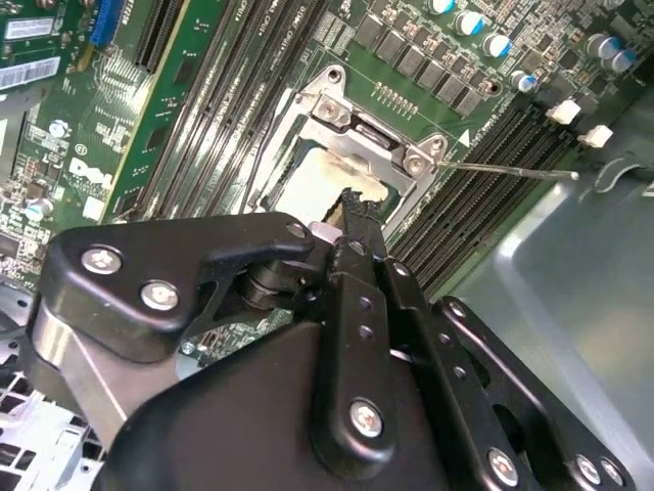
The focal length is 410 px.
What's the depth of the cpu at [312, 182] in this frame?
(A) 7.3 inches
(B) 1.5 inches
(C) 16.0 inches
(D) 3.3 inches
(A)
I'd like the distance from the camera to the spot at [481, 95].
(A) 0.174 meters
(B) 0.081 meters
(A)
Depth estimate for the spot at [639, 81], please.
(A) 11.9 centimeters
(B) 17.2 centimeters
(B)
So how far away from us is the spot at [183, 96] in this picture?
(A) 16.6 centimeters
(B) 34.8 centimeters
(A)
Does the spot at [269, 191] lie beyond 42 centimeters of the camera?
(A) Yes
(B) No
(B)
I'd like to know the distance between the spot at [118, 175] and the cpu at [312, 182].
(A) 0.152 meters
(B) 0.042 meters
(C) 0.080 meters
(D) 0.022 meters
(C)
